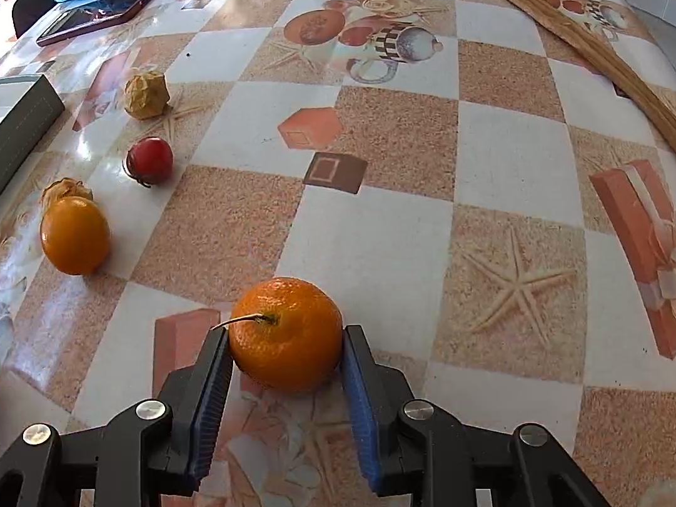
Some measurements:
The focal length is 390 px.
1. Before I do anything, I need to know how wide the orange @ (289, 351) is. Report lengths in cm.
roughly 3.3 cm
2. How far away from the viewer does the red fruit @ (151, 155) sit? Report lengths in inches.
roughly 6.8 in
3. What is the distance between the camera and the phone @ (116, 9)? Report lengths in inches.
roughly 13.2 in
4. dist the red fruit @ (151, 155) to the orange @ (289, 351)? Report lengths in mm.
roughly 118 mm
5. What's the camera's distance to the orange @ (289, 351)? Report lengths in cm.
roughly 10.3 cm
